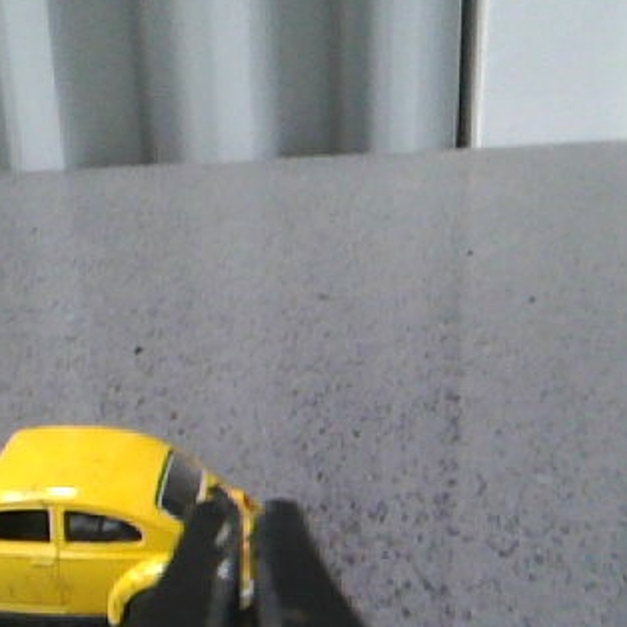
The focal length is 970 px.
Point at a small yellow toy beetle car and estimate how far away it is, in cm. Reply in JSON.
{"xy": [66, 524], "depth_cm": 23.8}
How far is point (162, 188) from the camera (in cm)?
60.6
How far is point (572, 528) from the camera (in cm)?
27.6
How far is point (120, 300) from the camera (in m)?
0.44
